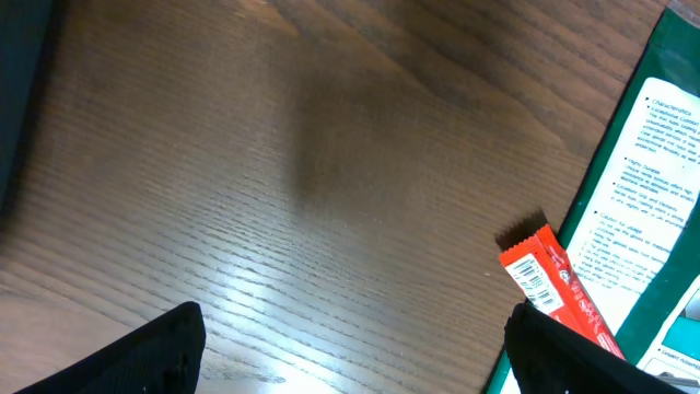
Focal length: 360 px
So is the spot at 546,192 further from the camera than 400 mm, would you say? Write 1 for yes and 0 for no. 0
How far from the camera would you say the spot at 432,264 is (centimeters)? 20.3 cm
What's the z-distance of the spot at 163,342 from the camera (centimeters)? 7.9 cm
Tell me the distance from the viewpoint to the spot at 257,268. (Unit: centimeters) 19.7 cm
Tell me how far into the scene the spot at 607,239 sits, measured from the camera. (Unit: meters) 0.195 m
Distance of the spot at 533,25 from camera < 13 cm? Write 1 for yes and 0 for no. 0
